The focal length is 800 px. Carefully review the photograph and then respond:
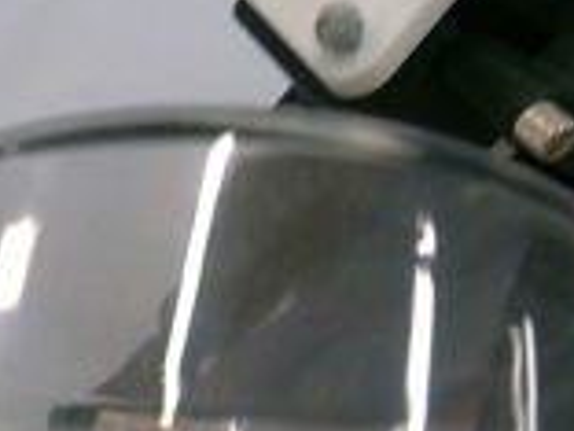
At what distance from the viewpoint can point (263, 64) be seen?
0.343 m

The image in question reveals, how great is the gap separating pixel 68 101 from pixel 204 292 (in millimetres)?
263

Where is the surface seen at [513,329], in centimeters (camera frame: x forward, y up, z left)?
(6.6, -0.9, -1.7)

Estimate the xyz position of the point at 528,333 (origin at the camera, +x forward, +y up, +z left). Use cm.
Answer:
(6.6, -0.9, -1.8)

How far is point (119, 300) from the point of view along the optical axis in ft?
0.189

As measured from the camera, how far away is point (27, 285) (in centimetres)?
5.9

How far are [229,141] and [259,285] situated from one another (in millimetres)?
11

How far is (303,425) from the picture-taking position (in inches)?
2.23

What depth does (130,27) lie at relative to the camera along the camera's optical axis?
340 millimetres

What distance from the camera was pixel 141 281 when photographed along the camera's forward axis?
58mm

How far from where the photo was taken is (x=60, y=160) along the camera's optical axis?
61 millimetres

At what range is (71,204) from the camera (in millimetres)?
60

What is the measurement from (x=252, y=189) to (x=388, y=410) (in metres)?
0.018

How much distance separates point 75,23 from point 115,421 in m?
0.304

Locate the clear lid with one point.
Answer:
[233, 337]
